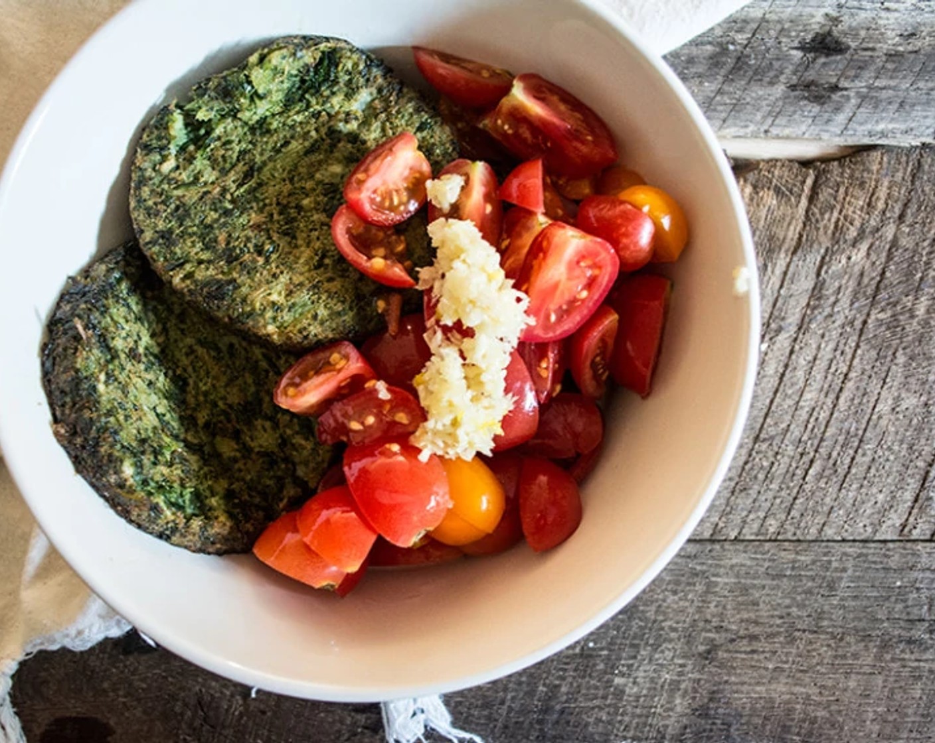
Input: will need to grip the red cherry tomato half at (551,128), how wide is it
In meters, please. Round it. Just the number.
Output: 0.02
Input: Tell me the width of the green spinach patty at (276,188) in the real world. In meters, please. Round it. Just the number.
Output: 0.08
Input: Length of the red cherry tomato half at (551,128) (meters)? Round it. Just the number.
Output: 0.04
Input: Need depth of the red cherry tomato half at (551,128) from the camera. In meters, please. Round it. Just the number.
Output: 0.40
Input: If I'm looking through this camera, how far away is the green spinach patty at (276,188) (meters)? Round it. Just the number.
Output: 0.40
